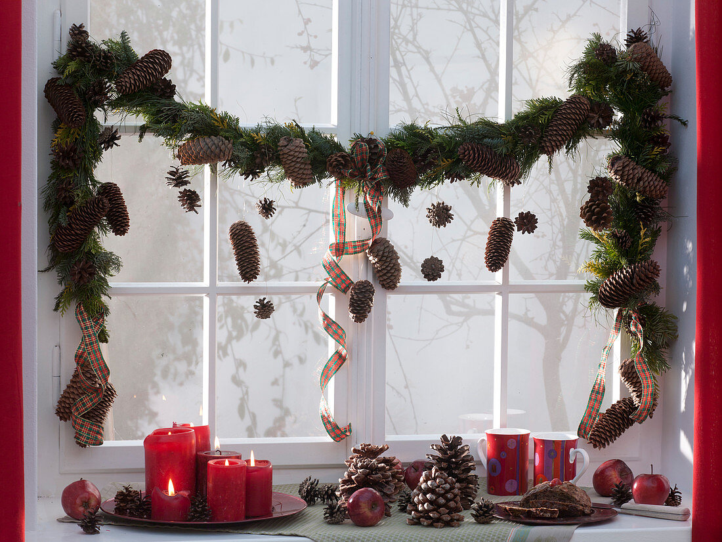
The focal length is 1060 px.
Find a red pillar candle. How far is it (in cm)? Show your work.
Pixel: (170, 459)
Endpoints: (171, 427), (176, 491)
Apparent size = √((176 − 171)² + (491 − 427)²) = 64 px
True size ≈ 10.1 cm
Distance = focal length × true size / apparent size = 1060 × 10.1 / 64 = 167.3 cm
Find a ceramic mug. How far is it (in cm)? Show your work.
Pixel: (505, 460)
Endpoints: (503, 428), (509, 494)
Apparent size = √((509 − 503)² + (494 − 428)²) = 66 px
True size ≈ 11.4 cm
Distance = focal length × true size / apparent size = 1060 × 11.4 / 66 = 183.1 cm
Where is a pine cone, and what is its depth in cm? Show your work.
Pixel: (245, 250)
Endpoints: (238, 221), (252, 281)
Apparent size = √((252 − 238)² + (281 − 221)²) = 62 px
True size ≈ 10.7 cm
Distance = focal length × true size / apparent size = 1060 × 10.7 / 62 = 182.9 cm
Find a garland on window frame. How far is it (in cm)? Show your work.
Pixel: (424, 164)
Endpoints: (56, 146), (671, 177)
Apparent size = √((671 − 56)² + (177 − 146)²) = 616 px
True size ≈ 107.1 cm
Distance = focal length × true size / apparent size = 1060 × 107.1 / 616 = 184.3 cm
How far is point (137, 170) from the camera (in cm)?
209.0
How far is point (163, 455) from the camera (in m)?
1.638
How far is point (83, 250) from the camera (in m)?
1.759
